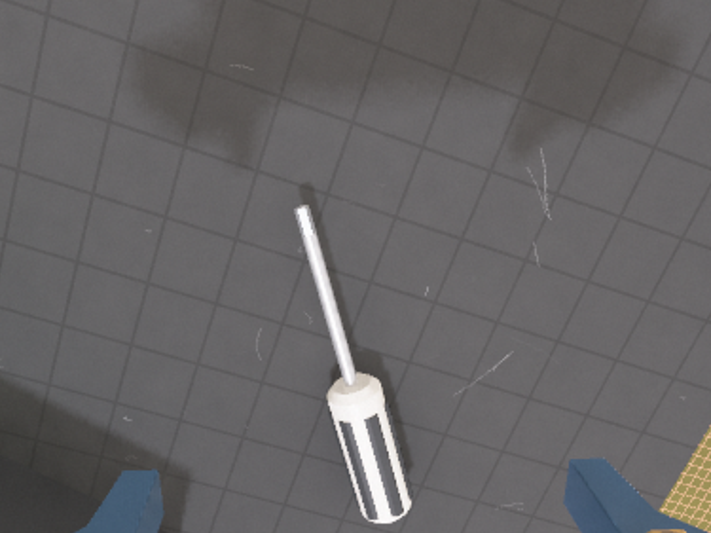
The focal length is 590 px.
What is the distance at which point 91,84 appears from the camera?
195 millimetres

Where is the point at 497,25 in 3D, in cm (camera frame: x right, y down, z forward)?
(4.7, -8.1, 20.4)

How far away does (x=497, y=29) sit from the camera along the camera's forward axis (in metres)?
0.204

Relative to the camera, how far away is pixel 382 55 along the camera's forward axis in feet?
0.665

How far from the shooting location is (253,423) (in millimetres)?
238

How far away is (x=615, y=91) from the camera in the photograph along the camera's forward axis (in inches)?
8.45

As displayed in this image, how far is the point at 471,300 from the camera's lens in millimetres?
232

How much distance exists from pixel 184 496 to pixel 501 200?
176 millimetres

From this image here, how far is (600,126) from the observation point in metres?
0.218

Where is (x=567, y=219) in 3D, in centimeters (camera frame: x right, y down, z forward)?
(7.8, -1.7, 22.6)

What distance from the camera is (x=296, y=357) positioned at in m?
0.232
